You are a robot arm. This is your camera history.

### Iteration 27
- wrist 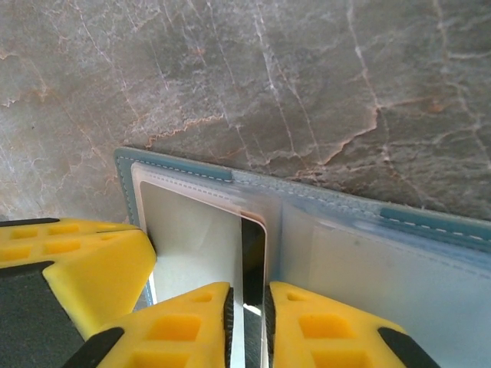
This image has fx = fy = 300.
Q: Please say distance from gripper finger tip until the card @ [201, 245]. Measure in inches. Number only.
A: 0.9

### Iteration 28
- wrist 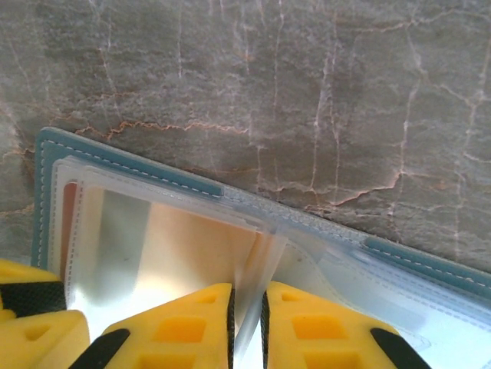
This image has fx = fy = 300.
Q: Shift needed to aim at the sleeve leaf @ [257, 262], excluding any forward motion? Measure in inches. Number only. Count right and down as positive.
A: (0.1, -0.5)

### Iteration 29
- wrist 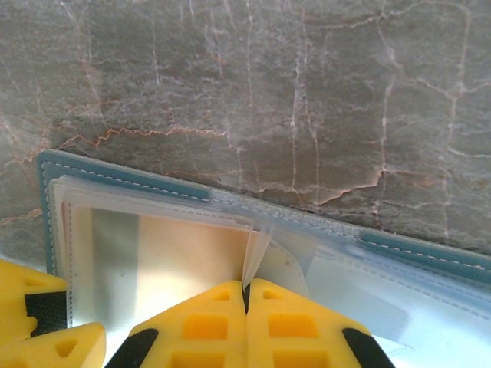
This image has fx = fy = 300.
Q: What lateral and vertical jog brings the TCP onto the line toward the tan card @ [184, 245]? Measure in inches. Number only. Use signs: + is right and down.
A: (-0.8, -0.6)
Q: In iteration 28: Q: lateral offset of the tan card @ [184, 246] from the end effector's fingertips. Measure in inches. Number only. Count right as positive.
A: -0.8

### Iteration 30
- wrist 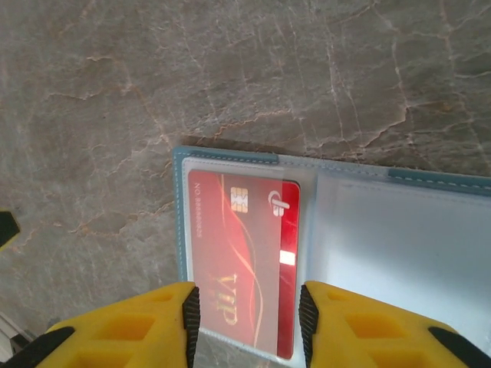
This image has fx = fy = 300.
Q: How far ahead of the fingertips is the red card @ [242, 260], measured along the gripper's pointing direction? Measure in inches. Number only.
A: 1.5

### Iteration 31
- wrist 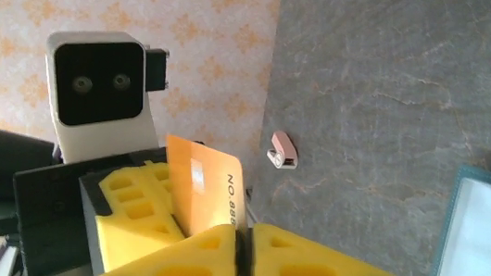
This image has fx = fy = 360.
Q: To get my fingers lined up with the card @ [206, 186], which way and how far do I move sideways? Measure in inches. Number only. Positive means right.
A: -0.5
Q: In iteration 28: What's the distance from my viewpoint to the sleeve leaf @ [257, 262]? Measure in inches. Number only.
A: 3.5
